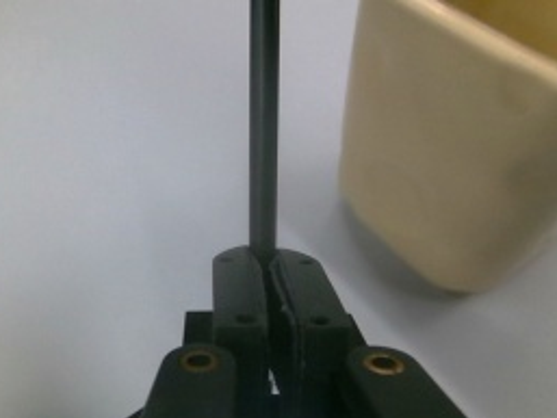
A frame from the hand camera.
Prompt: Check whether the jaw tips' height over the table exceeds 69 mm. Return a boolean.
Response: True.

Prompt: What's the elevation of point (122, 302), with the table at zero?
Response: 0 mm.

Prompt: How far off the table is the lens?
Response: 190 mm.

